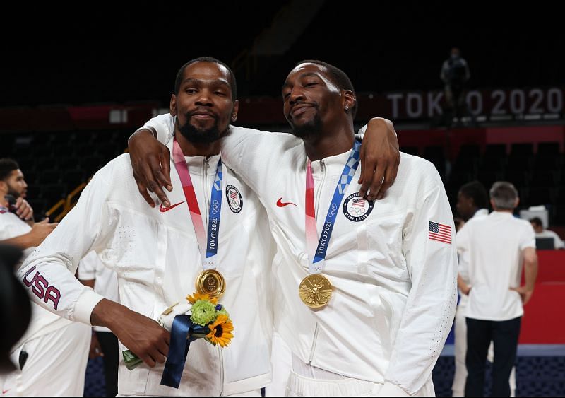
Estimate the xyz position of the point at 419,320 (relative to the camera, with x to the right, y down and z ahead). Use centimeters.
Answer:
(50, 45, 259)

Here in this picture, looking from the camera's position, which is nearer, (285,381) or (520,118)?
(285,381)

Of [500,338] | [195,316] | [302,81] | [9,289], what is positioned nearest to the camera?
[9,289]

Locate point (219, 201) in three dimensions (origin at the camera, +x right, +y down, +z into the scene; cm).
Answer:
(-27, 1, 297)

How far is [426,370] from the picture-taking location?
100 inches

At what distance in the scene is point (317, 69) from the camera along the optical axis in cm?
300

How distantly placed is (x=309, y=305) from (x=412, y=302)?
0.38m

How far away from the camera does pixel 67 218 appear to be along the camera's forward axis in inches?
111

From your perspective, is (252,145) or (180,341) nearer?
(180,341)

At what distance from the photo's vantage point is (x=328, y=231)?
2.73 metres

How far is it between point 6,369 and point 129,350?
5.43ft

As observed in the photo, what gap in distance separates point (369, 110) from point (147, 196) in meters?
13.3

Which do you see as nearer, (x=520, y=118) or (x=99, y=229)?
(x=99, y=229)

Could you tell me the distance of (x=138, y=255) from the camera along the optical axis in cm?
285

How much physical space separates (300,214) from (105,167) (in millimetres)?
865

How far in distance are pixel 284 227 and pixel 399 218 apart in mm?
475

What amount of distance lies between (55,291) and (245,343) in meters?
0.77

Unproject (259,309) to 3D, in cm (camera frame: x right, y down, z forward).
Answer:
(-10, 46, 294)

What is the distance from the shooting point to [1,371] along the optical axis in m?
1.00

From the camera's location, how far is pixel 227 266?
9.40 ft

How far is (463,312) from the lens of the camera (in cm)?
673

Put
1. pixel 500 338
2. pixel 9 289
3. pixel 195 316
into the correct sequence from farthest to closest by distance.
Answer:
pixel 500 338 > pixel 195 316 > pixel 9 289

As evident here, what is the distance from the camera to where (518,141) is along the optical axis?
15.4 m
